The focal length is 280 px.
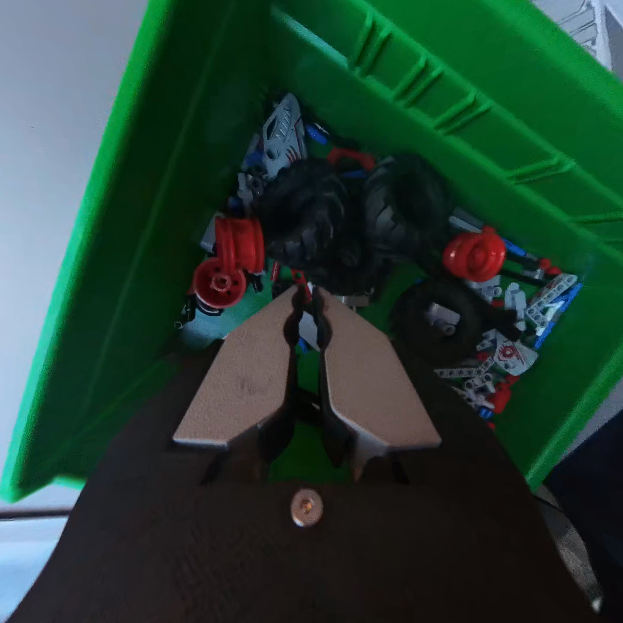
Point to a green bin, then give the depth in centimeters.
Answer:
[180,234], 13.0 centimeters

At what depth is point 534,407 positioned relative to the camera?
21.1cm

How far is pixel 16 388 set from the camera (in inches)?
7.27

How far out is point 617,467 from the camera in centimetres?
26.6

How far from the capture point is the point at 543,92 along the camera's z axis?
97mm

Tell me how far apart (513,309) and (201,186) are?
0.225 meters

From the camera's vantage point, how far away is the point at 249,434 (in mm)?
66

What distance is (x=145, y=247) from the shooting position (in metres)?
0.108

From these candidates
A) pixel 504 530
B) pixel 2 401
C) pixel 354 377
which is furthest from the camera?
pixel 2 401

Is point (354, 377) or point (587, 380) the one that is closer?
point (354, 377)

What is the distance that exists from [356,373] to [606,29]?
0.279m

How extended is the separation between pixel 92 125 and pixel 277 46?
11.2 centimetres

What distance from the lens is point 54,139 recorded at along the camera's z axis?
155mm

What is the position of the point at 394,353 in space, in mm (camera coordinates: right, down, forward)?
(27, 14, 90)

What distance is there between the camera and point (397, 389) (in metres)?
0.077

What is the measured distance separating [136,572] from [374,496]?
0.131 feet

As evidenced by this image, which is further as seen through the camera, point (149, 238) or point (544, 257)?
point (544, 257)

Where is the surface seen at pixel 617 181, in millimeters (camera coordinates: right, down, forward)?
(127, -54, 116)
